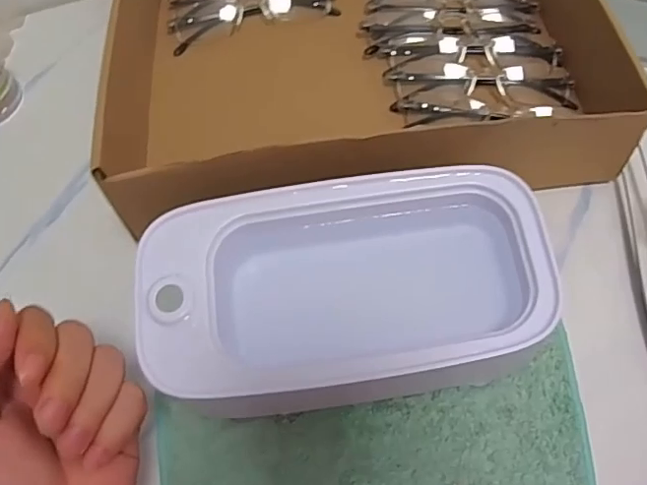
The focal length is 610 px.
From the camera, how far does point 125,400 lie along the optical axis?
0.27 meters

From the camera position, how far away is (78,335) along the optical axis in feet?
0.85

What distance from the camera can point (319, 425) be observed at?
0.33m

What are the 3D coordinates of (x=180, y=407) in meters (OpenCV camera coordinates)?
(-0.085, 0.096, 0.339)

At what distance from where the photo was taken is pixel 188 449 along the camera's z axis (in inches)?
13.02

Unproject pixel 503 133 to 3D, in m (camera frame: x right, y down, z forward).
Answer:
(0.098, -0.061, 0.320)

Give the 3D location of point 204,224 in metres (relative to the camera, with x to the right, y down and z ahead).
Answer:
(-0.061, -0.009, 0.308)

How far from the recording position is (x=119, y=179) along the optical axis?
0.32 m

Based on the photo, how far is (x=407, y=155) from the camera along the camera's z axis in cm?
32.4

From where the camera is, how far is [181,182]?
317 mm

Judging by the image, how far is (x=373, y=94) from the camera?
0.42m

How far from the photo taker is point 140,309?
0.958ft
